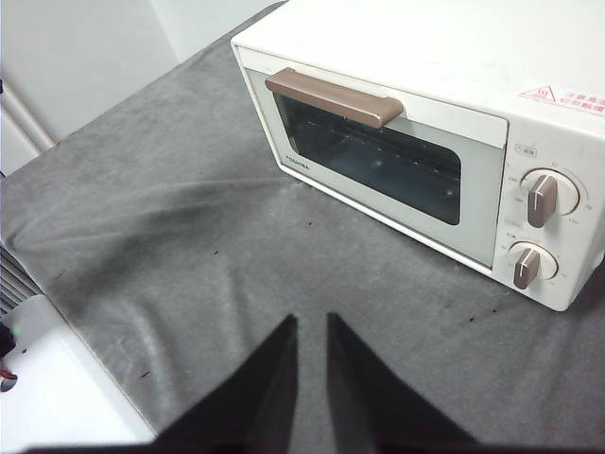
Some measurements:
1. Before I do anything, I need to know how wide the handle is. Measure in centimetres.
2.4
